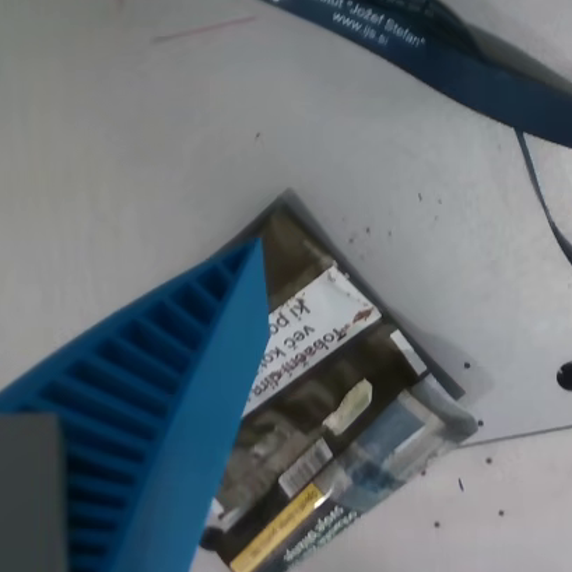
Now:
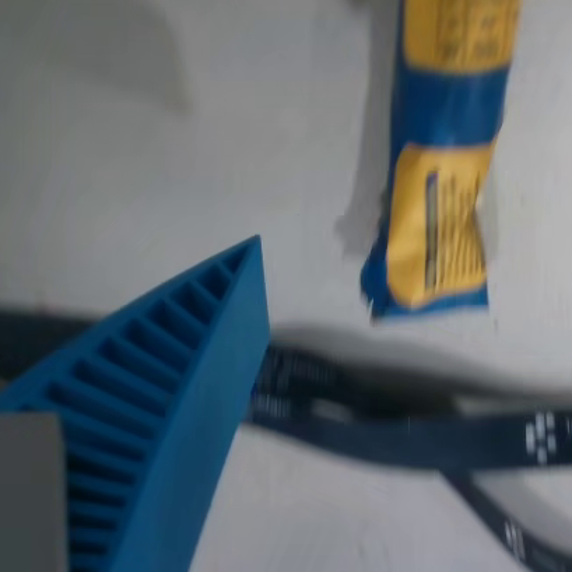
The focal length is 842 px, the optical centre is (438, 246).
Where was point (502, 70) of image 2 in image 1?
out of view
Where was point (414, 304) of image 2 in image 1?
out of view
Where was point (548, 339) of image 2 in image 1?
out of view
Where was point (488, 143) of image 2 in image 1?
out of view
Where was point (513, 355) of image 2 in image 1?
out of view
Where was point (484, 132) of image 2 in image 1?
out of view
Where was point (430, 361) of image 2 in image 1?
[536, 49]
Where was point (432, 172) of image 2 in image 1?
out of view
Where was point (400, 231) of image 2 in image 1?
out of view
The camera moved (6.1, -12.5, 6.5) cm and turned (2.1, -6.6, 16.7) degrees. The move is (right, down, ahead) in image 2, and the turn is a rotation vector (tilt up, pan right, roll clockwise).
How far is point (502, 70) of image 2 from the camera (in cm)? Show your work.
Same point in image 1: out of view, so can't triangulate
Depth by eye ~ 22.5 cm
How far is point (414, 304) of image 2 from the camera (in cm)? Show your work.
Same point in image 1: out of view, so can't triangulate
Depth by eye ~ 25.0 cm
